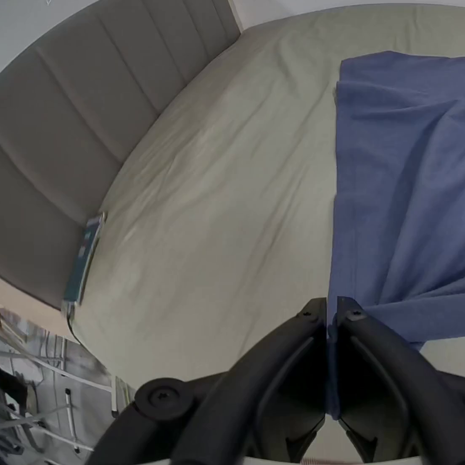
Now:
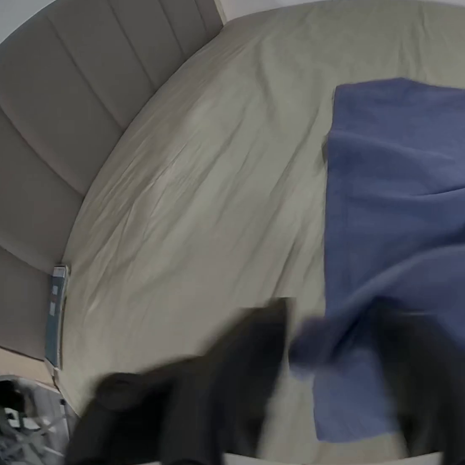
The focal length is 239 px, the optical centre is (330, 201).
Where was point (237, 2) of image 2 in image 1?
[252, 13]
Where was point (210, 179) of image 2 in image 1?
[245, 129]
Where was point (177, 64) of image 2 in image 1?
[203, 64]
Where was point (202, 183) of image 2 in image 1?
[238, 132]
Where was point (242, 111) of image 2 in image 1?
[268, 87]
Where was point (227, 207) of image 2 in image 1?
[260, 143]
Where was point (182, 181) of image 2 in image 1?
[221, 134]
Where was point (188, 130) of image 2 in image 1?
[223, 104]
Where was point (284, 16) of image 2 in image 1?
[296, 23]
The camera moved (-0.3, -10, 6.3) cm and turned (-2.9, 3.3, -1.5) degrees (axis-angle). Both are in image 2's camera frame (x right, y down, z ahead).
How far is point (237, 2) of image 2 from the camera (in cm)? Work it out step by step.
In image 1: (252, 13)
Lens distortion: too large to triangulate
Depth ~ 66.4 cm
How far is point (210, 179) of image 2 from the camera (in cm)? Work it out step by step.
In image 1: (245, 129)
Lens distortion: too large to triangulate
Depth ~ 25.0 cm
